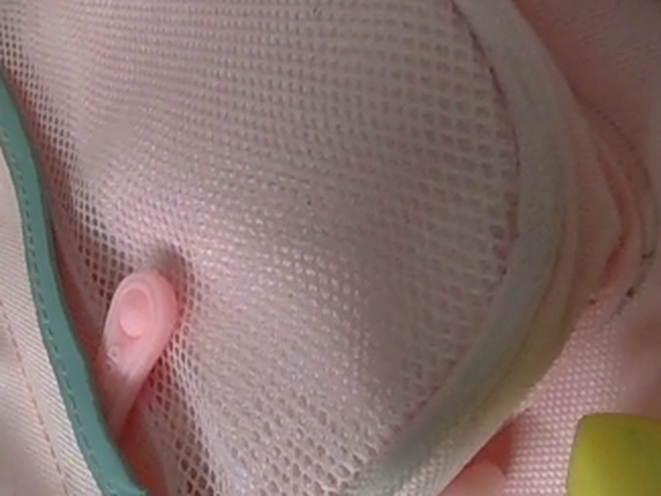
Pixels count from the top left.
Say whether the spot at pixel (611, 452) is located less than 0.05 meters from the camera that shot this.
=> Nope.
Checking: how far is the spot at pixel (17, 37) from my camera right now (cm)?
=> 17.0 centimeters.
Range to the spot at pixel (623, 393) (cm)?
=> 10.9 centimeters.
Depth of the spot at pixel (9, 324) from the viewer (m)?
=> 0.167 meters.
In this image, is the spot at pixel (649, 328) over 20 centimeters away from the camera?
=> Nope.
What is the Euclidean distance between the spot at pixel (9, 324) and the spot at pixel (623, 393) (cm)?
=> 12.1 centimeters.
